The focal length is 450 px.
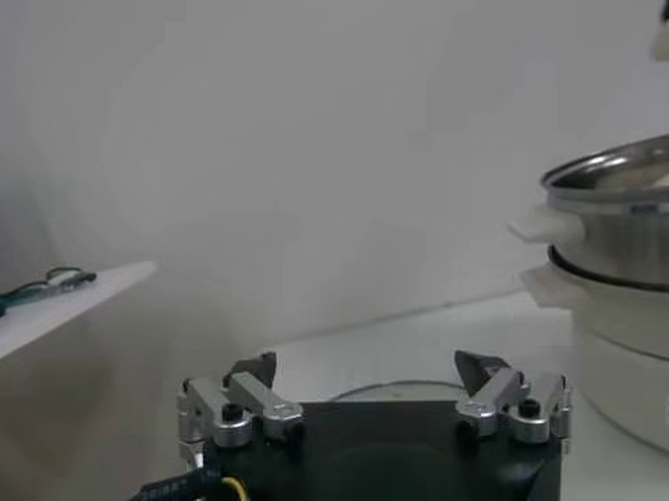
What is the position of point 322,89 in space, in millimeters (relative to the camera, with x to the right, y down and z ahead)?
(-19, -251, 700)

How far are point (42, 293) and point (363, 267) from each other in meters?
0.463

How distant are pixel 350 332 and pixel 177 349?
1.072 ft

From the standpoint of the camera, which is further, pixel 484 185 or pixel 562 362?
pixel 484 185

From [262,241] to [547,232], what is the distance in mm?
498

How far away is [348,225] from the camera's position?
2.437 feet

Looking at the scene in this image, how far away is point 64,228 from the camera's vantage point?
795 millimetres

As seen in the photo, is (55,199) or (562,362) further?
(55,199)

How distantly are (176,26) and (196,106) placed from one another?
12.3cm

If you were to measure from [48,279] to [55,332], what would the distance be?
23.7 cm

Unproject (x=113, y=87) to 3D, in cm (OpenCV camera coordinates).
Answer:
(-35.9, -26.4, 73.3)

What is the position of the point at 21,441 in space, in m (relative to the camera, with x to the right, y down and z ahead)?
(-0.634, 0.387, 0.905)

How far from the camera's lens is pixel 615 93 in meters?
0.659

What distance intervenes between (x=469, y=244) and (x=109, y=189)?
2.017 feet

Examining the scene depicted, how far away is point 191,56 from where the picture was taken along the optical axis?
0.709 metres

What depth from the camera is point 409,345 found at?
2.141ft

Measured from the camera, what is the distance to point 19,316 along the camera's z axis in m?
0.497

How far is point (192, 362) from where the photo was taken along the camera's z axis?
2.714 feet

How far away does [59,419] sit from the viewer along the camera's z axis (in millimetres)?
884

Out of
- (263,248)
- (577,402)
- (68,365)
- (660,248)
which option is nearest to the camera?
(660,248)

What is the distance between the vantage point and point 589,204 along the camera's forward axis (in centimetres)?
33.1

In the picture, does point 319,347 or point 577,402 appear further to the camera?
point 319,347

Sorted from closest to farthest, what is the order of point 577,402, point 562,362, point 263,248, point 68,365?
point 577,402, point 562,362, point 263,248, point 68,365
